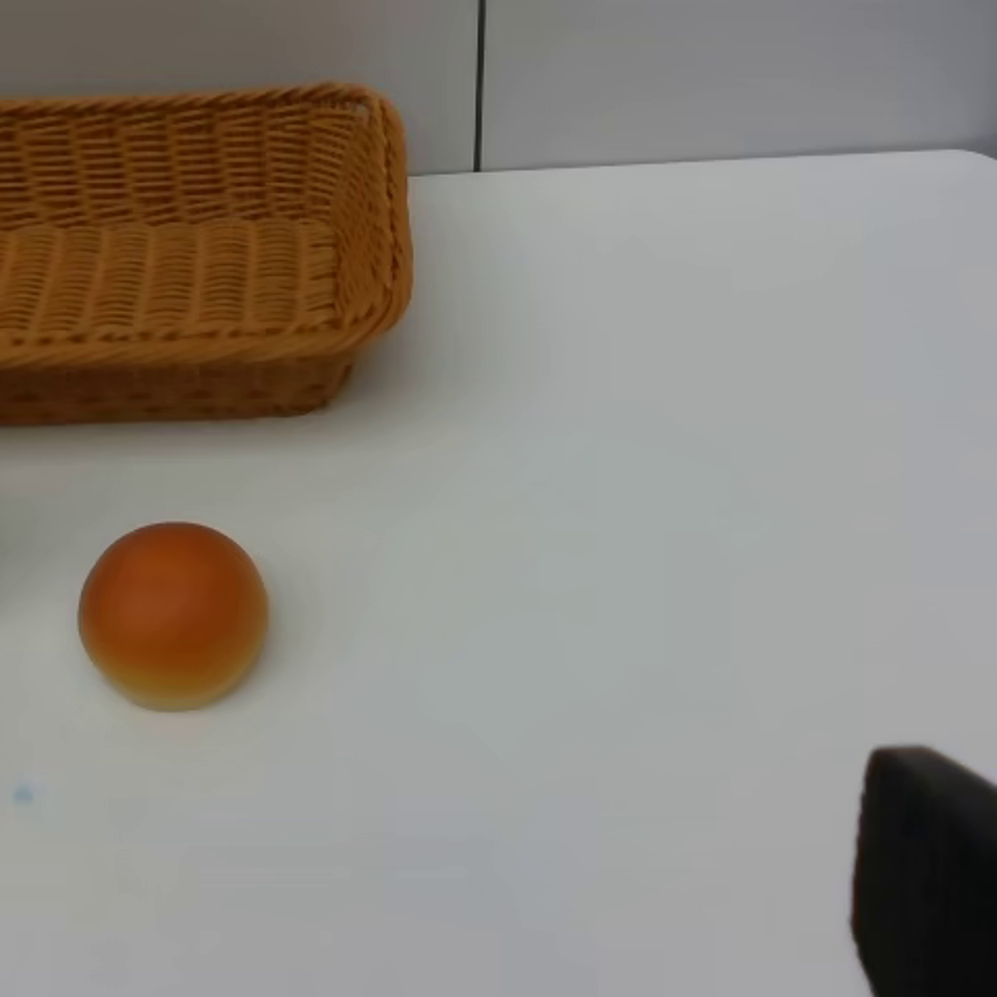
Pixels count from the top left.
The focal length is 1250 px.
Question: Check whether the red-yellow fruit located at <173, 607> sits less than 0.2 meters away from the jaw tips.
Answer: Nope

